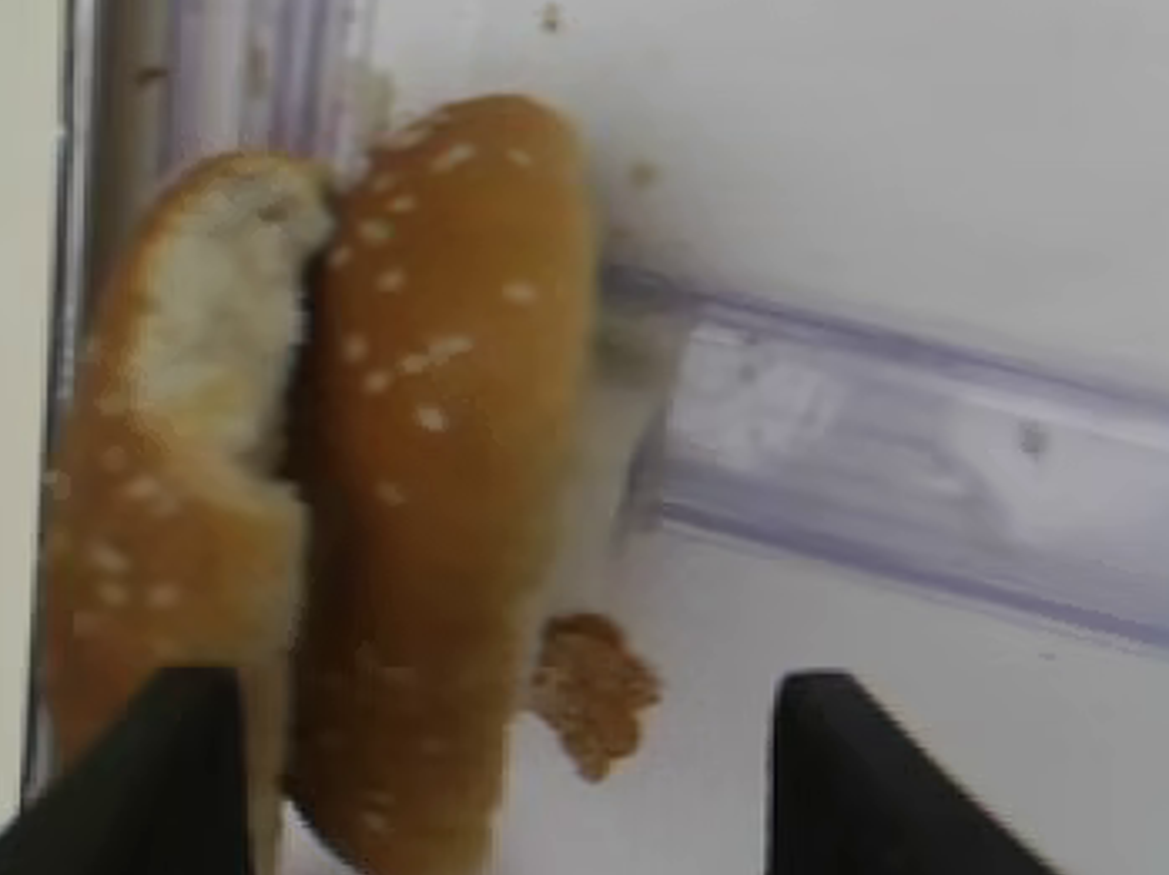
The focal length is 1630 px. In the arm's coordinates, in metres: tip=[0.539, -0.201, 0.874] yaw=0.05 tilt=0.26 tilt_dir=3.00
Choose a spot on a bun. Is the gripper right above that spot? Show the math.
Bun: pixel (447, 363)
Spot straight below the gripper: (673, 425)
Gap right in the picture: about -0.013 m
Gap up in the picture: about 0.023 m
Picture right, in the arm's axes = (cos(yaw), sin(yaw)) = (cos(0.05), sin(0.05)) = (0.999, 0.050)
Picture up, in the arm's axes = (-sin(yaw), cos(yaw)) = (-0.050, 0.999)
Move = gap right * picture right + gap up * picture up = -0.013 * (0.999, 0.050) + 0.023 * (-0.050, 0.999) = (-0.014, 0.022) m
Target = tip + move = (0.539, -0.201) + (-0.014, 0.022) = (0.525, -0.179) m
Distance to move = sqrt((-0.014)^2 + 0.022^2) = 0.026 m
Lined up (within 0.02 m)? 0.026 >= 0.02, so no
